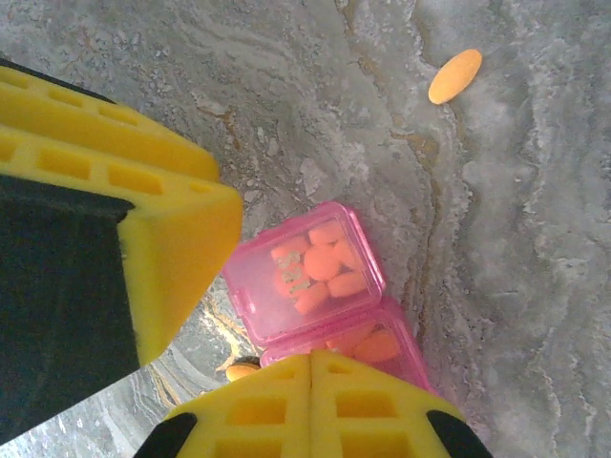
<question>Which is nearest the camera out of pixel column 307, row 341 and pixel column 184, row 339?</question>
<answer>pixel column 307, row 341</answer>
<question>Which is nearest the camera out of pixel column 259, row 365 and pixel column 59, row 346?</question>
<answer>pixel column 59, row 346</answer>
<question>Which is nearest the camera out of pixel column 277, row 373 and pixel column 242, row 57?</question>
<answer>pixel column 277, row 373</answer>
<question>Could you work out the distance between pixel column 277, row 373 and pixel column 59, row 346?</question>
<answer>4.1 centimetres</answer>
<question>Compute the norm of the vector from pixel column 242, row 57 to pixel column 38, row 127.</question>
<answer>6.2 centimetres</answer>
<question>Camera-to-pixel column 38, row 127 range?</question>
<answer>8.5 centimetres</answer>
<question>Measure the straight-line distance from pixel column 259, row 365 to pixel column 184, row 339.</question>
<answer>3.0 centimetres</answer>
